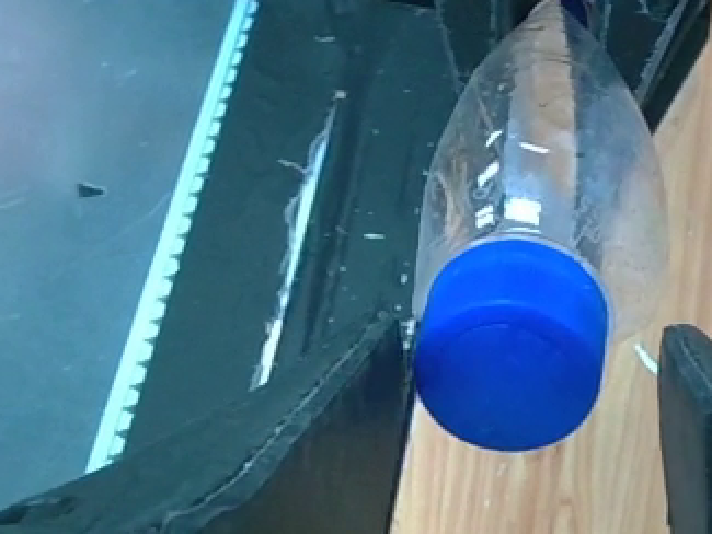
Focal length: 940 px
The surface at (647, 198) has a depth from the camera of 168 millimetres.
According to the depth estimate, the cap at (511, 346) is 141 millimetres from the camera.
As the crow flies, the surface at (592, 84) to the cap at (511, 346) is 65 millimetres.
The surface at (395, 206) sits 473 millimetres from the camera.
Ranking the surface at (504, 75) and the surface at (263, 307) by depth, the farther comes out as the surface at (263, 307).
